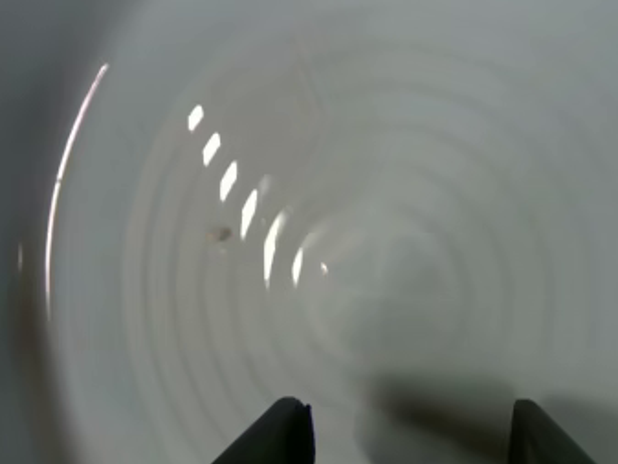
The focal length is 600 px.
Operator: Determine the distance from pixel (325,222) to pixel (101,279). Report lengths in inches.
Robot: Around 2.2 in
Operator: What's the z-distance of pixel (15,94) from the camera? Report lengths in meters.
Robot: Around 0.130 m
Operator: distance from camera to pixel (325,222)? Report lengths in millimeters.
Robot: Around 113 mm
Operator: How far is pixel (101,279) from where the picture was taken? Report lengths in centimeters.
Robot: Around 13.8 cm
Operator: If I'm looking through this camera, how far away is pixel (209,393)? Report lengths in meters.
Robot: Around 0.126 m
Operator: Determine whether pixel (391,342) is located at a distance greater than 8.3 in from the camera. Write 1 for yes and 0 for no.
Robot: 0
